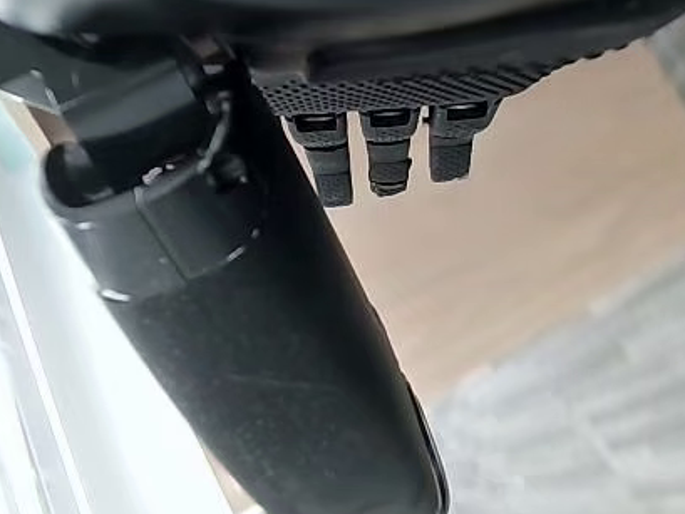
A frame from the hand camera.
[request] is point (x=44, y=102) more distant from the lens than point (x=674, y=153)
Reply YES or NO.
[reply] NO.
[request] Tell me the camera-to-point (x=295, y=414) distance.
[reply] 6.8 cm.
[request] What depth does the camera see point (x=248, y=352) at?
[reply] 6.2 cm.
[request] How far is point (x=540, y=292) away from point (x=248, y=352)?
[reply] 53.6 cm.
